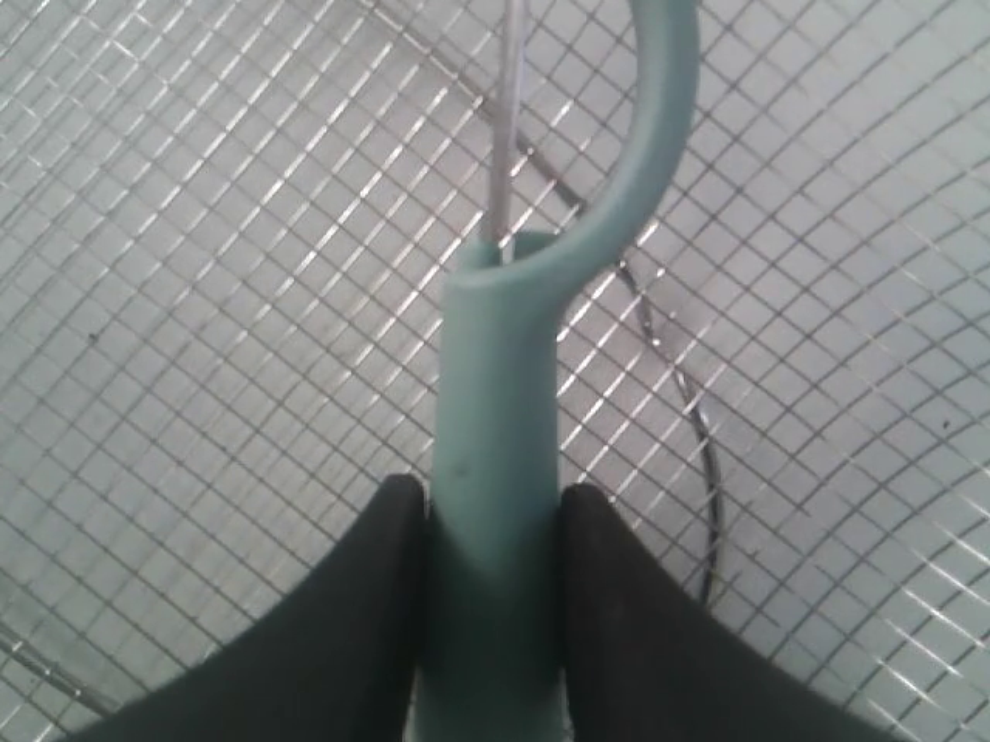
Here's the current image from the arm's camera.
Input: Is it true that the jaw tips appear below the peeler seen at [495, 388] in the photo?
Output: Yes.
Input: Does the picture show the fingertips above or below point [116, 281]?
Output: In the picture, the fingertips are below point [116, 281].
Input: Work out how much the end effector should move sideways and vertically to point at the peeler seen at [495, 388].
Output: 0.0 inches to the right and 1.1 inches up should do it.
